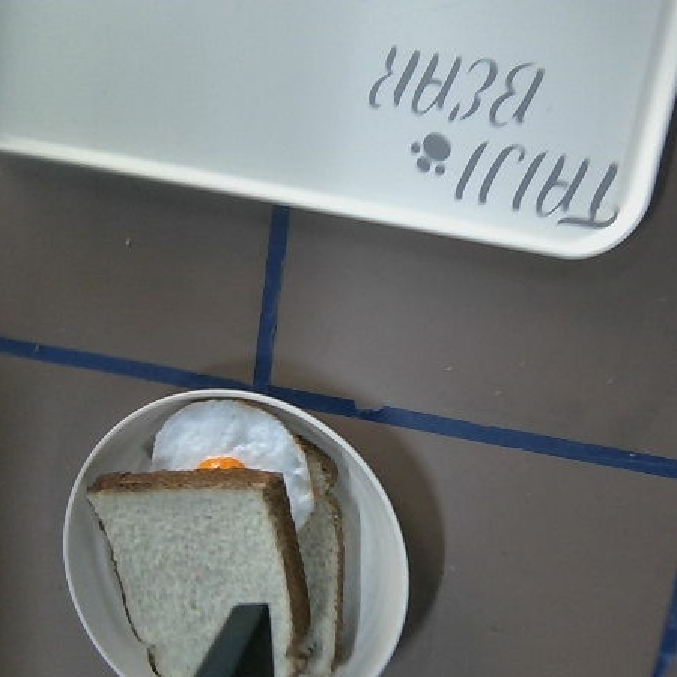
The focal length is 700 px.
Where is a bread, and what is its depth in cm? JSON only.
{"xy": [203, 542], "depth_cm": 36.7}
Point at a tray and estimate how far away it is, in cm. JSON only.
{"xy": [488, 121], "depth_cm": 35.2}
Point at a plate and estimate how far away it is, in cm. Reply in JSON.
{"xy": [376, 567], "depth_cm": 39.3}
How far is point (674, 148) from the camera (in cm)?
34.2
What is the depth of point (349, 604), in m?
0.404
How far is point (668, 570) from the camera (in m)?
0.375
